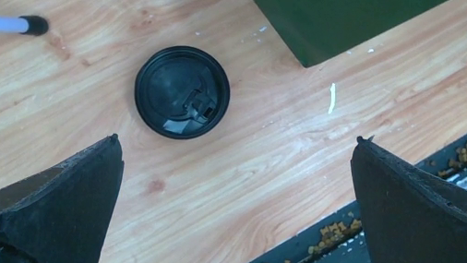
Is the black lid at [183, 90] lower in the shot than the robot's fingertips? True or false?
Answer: False
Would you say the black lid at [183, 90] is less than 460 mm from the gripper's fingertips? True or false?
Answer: True
